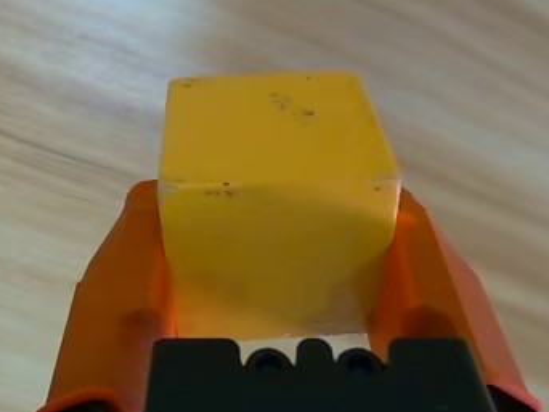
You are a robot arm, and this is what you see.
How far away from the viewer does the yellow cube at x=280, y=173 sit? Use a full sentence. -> From the lens, the yellow cube at x=280, y=173 is about 11.2 centimeters away.
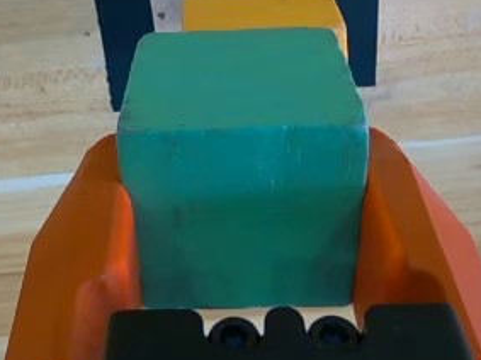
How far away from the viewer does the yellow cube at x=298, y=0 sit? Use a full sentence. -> From the lens, the yellow cube at x=298, y=0 is about 17.7 centimeters away.
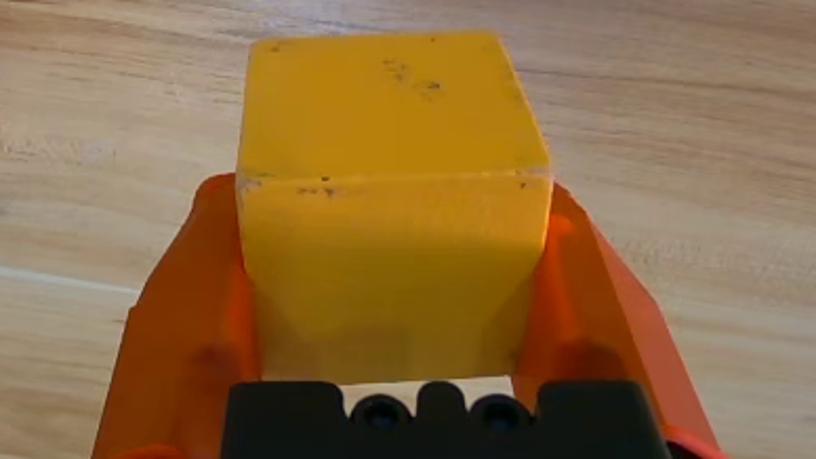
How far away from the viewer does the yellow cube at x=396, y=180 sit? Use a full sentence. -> From the lens, the yellow cube at x=396, y=180 is about 11.0 centimeters away.
